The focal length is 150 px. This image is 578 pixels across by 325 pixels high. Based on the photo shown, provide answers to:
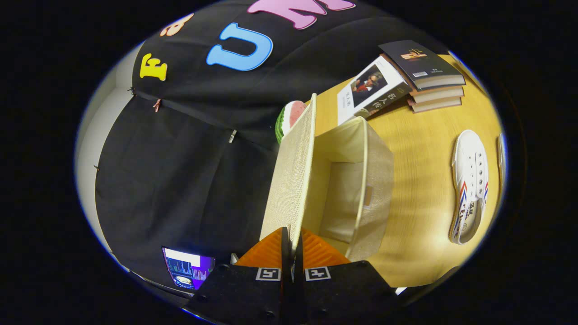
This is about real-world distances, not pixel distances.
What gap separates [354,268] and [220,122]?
1.22 metres

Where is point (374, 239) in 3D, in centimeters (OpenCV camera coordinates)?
(14.7, 14.8, 21.1)

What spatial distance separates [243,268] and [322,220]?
1.337 ft

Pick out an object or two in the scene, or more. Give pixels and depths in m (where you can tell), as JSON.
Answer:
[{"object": "white shoe", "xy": [469, 185]}, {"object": "lifted lid", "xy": [291, 176]}, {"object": "box", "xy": [356, 189], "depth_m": 0.368}, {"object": "table", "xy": [425, 149]}]

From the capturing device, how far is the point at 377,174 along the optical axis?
215 millimetres

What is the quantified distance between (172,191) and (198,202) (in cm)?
21.2

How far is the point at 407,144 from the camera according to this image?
0.28 m

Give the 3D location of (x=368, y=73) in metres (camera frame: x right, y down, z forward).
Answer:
(0.227, -0.328, 0.312)

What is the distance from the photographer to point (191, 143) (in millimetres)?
884

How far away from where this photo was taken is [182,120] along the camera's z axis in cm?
84.8

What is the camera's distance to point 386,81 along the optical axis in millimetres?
241

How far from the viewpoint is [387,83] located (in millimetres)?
241

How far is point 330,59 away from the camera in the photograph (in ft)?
1.60

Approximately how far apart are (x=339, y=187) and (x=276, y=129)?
1.253 feet

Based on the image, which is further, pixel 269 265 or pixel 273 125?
pixel 273 125

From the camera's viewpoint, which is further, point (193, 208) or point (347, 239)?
point (193, 208)

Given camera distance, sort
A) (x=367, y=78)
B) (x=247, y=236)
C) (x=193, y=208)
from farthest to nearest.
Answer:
(x=247, y=236) > (x=193, y=208) > (x=367, y=78)

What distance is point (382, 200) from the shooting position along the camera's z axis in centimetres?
23.1
